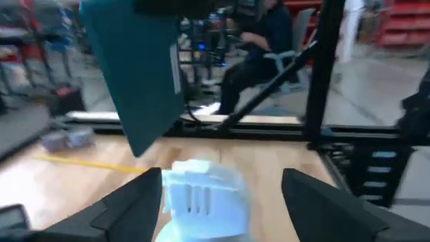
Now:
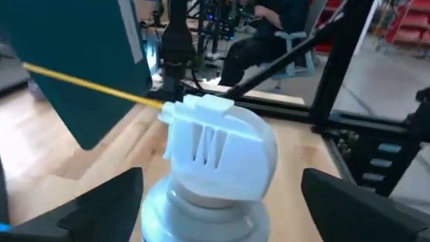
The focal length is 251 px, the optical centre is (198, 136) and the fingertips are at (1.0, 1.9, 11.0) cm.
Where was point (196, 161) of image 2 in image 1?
[191, 212]
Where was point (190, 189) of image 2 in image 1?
[189, 234]
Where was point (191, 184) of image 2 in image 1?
[190, 230]
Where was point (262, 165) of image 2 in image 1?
[239, 207]
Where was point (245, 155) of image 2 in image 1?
[226, 202]
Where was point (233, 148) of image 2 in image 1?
[216, 198]
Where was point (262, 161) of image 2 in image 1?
[239, 205]
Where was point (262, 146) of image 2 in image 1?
[237, 193]
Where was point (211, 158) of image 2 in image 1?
[202, 208]
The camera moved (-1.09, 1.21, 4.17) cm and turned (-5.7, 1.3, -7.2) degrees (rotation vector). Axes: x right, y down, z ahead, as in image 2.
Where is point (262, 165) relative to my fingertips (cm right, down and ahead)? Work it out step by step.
Match in image 1: (239, 207)
Lens distortion: small
Corrected for the turn = (239, 207) rotated by (5.7, -1.3, 7.2) degrees = (225, 185)
Disparity in x = 225 - 262 = -37 px
Pixels from centre = 225 - 198 = 27 px
Depth = (focal length * move right - pixels from centre * move ahead) / disparity = (251 * (-1.09) - 27 * 4.17) / (-37) = (-273.59 - 112.59) / (-37) = -386.18 / (-37) = 10.4 cm
Right of the camera = (x - centre x) * depth / focal length = (262 - 198) * 10.4 / 251 = 2.7 cm
Down from the camera = (y - centre y) * depth / focal length = (165 - 136) * 10.4 / 251 = 1.2 cm
Offset = (right, down, depth) - fingertips = (2.7, 1.2, 10.4) - (1.0, 1.9, 11.0) = (1.7, -0.7, -0.6) cm
Between the fingers? yes
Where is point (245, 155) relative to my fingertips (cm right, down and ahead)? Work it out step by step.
Match in image 1: (226, 202)
Lens distortion: small
Corrected for the turn = (226, 202) rotated by (5.7, -1.3, 7.2) degrees = (213, 178)
Disparity in x = 213 - 245 = -32 px
Pixels from centre = 213 - 198 = 15 px
Depth = (focal length * move right - pixels from centre * move ahead) / disparity = (251 * (-1.09) - 15 * 4.17) / (-32) = (-273.59 - 62.55) / (-32) = -336.14 / (-32) = 10.5 cm
Right of the camera = (x - centre x) * depth / focal length = (245 - 198) * 10.5 / 251 = 2.0 cm
Down from the camera = (y - centre y) * depth / focal length = (155 - 136) * 10.5 / 251 = 0.8 cm
Offset = (right, down, depth) - fingertips = (2.0, 0.8, 10.5) - (1.0, 1.9, 11.0) = (1.0, -1.1, -0.5) cm
Between the fingers? maybe
